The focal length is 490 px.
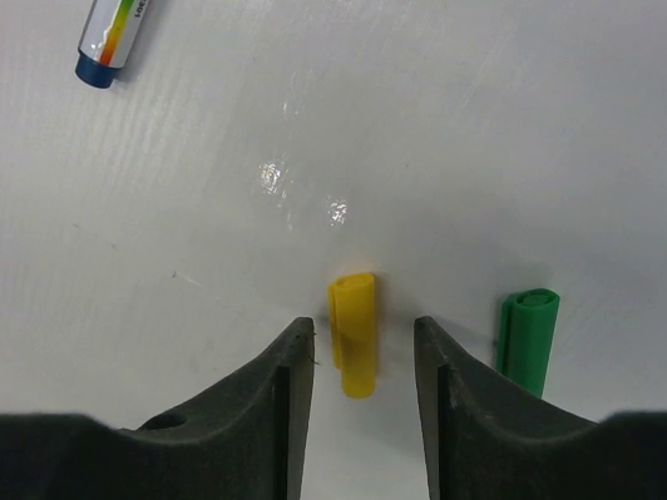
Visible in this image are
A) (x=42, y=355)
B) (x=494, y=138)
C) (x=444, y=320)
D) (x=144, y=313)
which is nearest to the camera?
(x=494, y=138)

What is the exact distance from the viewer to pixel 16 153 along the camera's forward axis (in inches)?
6.18

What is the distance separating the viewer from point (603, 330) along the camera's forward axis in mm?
134

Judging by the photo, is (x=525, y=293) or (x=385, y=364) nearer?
(x=525, y=293)

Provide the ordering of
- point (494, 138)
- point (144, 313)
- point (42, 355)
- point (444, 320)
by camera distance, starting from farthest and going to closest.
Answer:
point (42, 355), point (144, 313), point (444, 320), point (494, 138)

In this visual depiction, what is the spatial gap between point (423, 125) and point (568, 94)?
3.5 cm

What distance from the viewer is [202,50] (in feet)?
0.427

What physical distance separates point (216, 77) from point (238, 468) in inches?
3.99

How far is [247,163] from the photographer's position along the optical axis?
0.140 metres

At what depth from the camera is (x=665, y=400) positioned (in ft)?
0.452

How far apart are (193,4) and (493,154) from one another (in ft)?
0.273

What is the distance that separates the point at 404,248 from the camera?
0.139 metres

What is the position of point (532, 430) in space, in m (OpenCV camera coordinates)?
(0.027, 0.024, 0.063)

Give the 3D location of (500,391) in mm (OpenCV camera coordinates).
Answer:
(30, 25, 84)

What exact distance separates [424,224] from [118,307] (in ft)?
0.360

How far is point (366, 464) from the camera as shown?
0.177 m

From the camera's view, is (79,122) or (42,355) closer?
(79,122)

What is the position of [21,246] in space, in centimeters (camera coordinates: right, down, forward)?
(-10.5, -0.1, 17.2)

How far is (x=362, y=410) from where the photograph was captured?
16.7 cm

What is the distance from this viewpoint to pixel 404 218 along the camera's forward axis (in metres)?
0.135

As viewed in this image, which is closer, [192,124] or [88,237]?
[192,124]

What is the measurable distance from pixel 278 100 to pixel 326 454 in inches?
4.92

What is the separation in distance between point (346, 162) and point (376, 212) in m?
0.016
